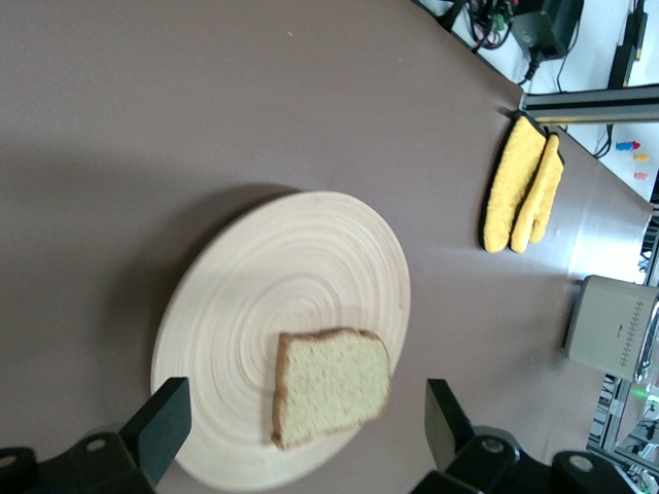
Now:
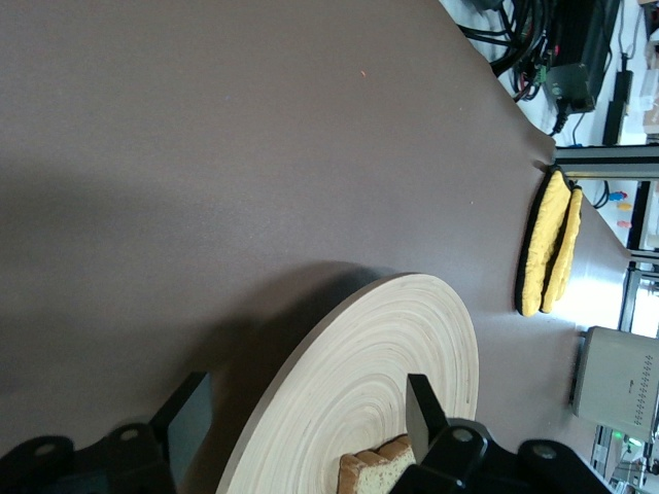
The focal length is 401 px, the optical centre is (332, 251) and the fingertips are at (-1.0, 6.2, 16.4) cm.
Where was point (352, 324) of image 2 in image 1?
[273, 226]
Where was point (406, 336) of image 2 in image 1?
[334, 245]
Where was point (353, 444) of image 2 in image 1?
[291, 325]
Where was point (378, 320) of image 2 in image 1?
[301, 228]
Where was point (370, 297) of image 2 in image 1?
[285, 206]
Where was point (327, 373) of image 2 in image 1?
[257, 262]
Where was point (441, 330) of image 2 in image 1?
[369, 244]
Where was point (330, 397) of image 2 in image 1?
[263, 283]
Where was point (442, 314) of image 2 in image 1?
[367, 230]
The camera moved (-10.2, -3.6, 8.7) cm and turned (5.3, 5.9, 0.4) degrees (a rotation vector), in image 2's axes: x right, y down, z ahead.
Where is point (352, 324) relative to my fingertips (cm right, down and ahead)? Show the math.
Match in image 1: (273, 226)
Lens distortion: small
Without the rotation = (273, 226) rotated by (-5.3, -5.9, -0.4) degrees = (230, 264)
Disparity in x = 230 − 352 = -122 px
Pixels from centre = 230 − 332 = -102 px
Depth = (focal length × move right − pixels from centre × move ahead) ÷ disparity = (401 × (-10.2) − (-102) × 8.7) ÷ (-122) = (-4090.2 − (-887.4)) ÷ (-122) = -3202.8 ÷ (-122) = 26.3 cm
Right of the camera = (x − centre x) × depth ÷ focal length = (352 − 332) × 26.3 ÷ 401 = 1.3 cm
Down from the camera = (y − centre y) × depth ÷ focal length = (324 − 251) × 26.3 ÷ 401 = 4.8 cm
From the fingertips = (right, down, depth) − fingertips = (1.3, 4.8, 26.3) − (-1.0, 6.2, 16.4) = (2.3, -1.4, 9.9) cm
Between the fingers? no
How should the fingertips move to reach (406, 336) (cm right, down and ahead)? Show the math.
Match in image 1: (334, 245)
Lens distortion: small
Without the rotation = (334, 245) rotated by (-5.3, -5.9, -0.4) degrees = (293, 282)
Disparity in x = 293 − 406 = -113 px
Pixels from centre = 293 − 332 = -39 px
Depth = (focal length × move right − pixels from centre × move ahead) ÷ disparity = (401 × (-10.2) − (-39) × 8.7) ÷ (-113) = (-4090.2 − (-339.3)) ÷ (-113) = -3750.9 ÷ (-113) = 33.2 cm
Right of the camera = (x − centre x) × depth ÷ focal length = (406 − 332) × 33.2 ÷ 401 = 6.1 cm
Down from the camera = (y − centre y) × depth ÷ focal length = (336 − 251) × 33.2 ÷ 401 = 7.0 cm
From the fingertips = (right, down, depth) − fingertips = (6.1, 7.0, 33.2) − (-1.0, 6.2, 16.4) = (7.1, 0.8, 16.8) cm
Between the fingers? no
